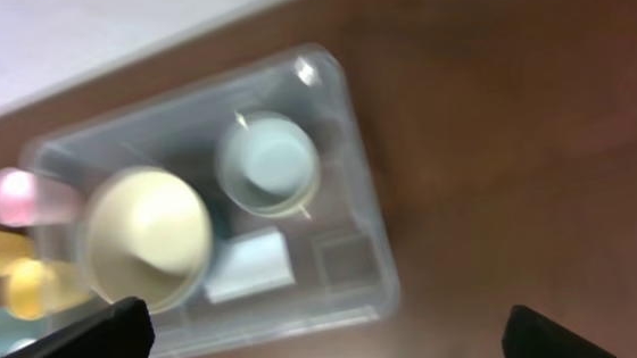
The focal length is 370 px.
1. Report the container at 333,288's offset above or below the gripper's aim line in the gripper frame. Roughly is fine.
24 cm down
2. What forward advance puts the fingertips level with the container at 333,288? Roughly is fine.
32 cm
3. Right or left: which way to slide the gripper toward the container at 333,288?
Right
